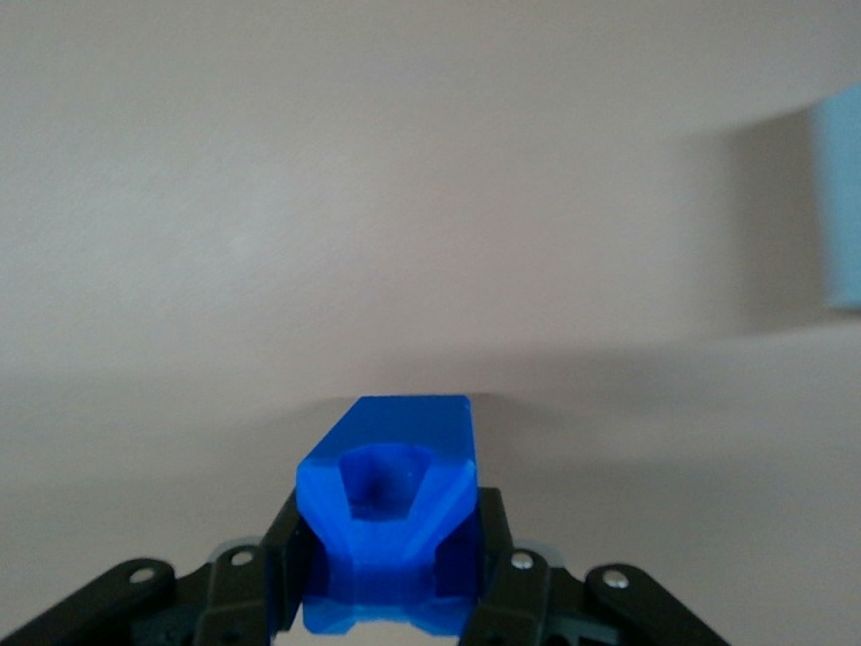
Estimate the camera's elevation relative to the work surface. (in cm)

24 centimeters

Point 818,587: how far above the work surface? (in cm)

0 centimeters

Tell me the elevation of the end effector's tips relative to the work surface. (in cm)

9 centimeters

